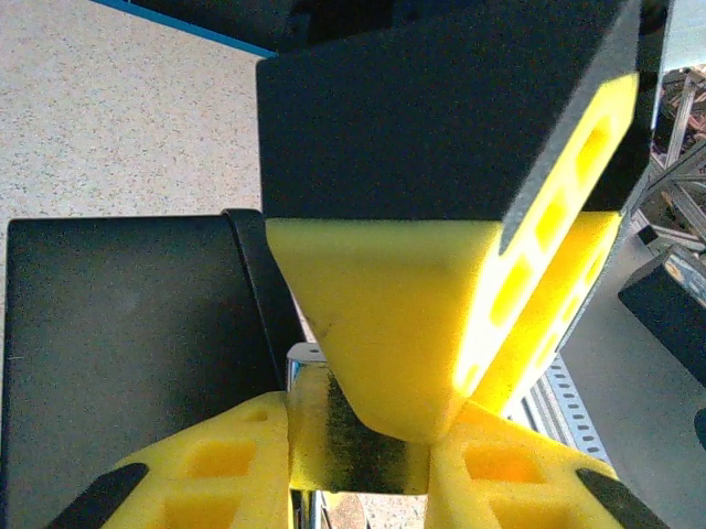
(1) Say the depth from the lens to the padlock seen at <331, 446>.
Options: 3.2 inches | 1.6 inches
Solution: 3.2 inches
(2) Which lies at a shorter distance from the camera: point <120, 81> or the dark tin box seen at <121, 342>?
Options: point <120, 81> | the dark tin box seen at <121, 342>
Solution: the dark tin box seen at <121, 342>
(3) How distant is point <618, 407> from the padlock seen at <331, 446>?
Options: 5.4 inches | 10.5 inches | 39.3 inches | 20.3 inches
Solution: 20.3 inches
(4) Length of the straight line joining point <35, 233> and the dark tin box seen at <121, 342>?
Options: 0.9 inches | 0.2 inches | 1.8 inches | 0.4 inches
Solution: 1.8 inches
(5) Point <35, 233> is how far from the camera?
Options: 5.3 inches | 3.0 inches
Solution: 5.3 inches
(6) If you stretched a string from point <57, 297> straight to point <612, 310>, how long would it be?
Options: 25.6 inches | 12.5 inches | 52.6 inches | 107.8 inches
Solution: 25.6 inches
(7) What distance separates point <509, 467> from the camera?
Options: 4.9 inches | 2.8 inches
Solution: 2.8 inches
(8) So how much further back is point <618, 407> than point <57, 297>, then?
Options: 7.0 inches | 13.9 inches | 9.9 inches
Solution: 13.9 inches
